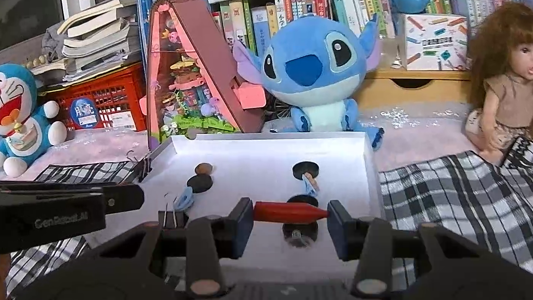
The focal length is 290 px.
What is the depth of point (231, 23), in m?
0.472
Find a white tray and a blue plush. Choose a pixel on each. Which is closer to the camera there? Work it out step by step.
White tray: at (253, 164), depth ≈ 37.3 cm
Blue plush: at (312, 64), depth ≈ 33.4 cm
Comparison: 33.4 < 37.3
Closer to the camera: blue plush
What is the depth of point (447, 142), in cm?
37.5
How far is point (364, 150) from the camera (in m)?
0.363
